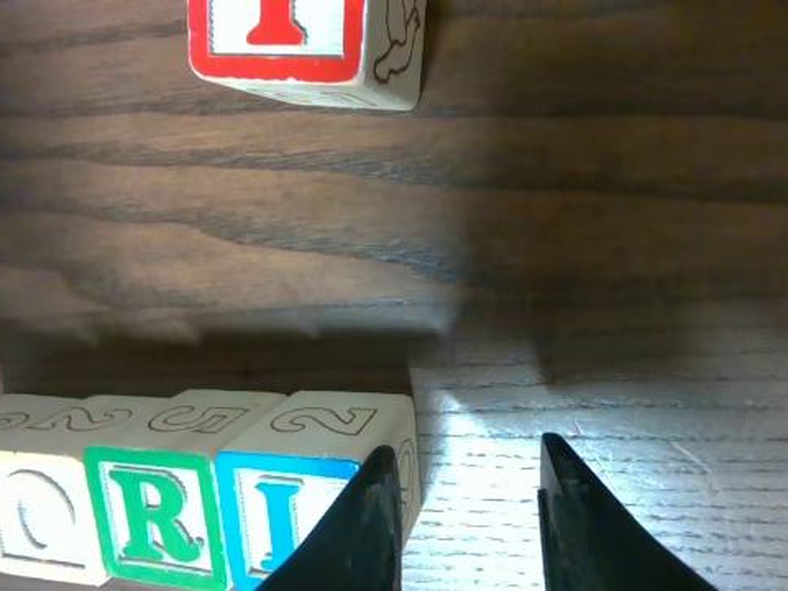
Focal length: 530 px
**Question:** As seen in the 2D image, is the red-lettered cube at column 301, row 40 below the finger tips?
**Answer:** No.

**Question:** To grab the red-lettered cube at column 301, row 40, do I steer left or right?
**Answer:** Hmm, left.

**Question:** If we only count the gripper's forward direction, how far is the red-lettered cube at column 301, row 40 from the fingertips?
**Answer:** That'd be 0.016m.

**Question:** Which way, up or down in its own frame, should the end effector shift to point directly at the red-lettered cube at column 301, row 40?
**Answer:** Move the gripper up.

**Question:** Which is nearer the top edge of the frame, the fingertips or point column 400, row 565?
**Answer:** The fingertips are nearer the top of the frame than point column 400, row 565.

